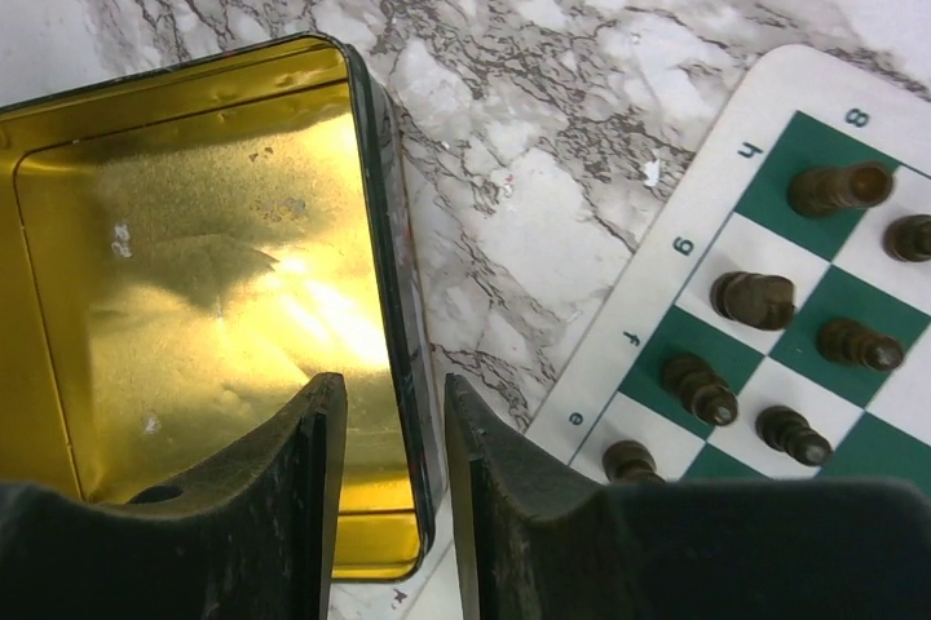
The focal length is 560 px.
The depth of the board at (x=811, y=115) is eighteen centimetres.
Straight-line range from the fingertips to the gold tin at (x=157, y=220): fourteen centimetres.
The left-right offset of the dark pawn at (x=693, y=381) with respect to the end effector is ten centimetres to the right.
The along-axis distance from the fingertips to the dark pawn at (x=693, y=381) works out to two centimetres.
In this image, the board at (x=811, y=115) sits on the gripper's right.
